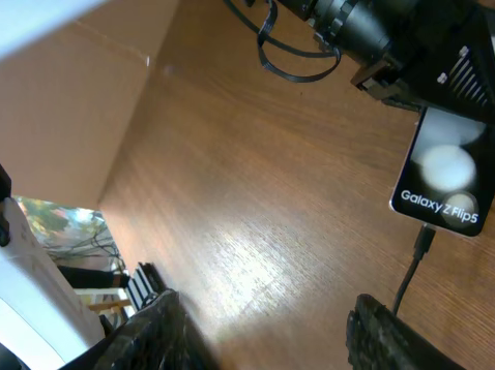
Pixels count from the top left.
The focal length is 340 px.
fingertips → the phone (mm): 189
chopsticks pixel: chopsticks not found
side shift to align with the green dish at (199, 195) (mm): not in frame
